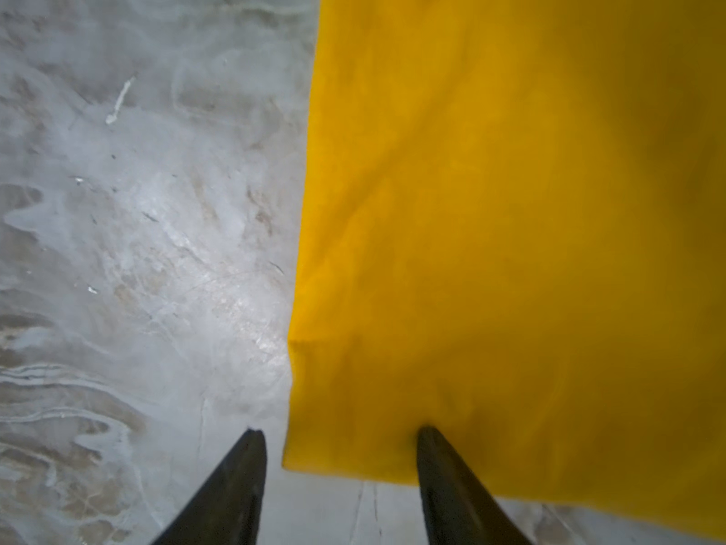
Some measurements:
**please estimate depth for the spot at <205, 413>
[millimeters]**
123 mm

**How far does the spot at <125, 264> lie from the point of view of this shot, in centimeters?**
11.0 cm

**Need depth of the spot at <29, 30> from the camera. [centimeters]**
9.3 cm

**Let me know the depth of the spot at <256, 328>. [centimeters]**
11.3 cm

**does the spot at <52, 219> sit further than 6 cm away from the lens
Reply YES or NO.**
YES

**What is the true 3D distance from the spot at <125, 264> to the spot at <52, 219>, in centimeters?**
3.2 cm

